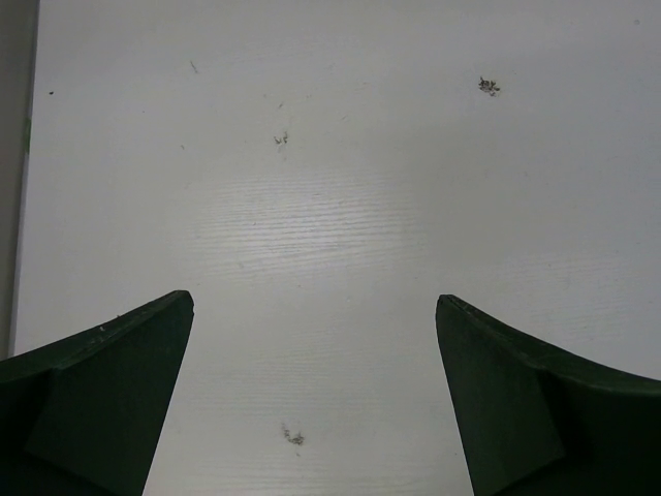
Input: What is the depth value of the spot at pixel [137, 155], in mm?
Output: Looks like 415 mm.
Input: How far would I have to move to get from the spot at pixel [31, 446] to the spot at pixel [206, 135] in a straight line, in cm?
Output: About 37.5 cm, straight-line.
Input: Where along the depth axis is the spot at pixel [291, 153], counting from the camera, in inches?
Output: Its depth is about 15.2 in.
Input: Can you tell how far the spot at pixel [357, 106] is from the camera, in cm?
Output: Roughly 38.5 cm.
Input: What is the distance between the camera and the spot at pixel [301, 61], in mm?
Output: The depth is 404 mm.
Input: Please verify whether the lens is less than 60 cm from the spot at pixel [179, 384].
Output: Yes
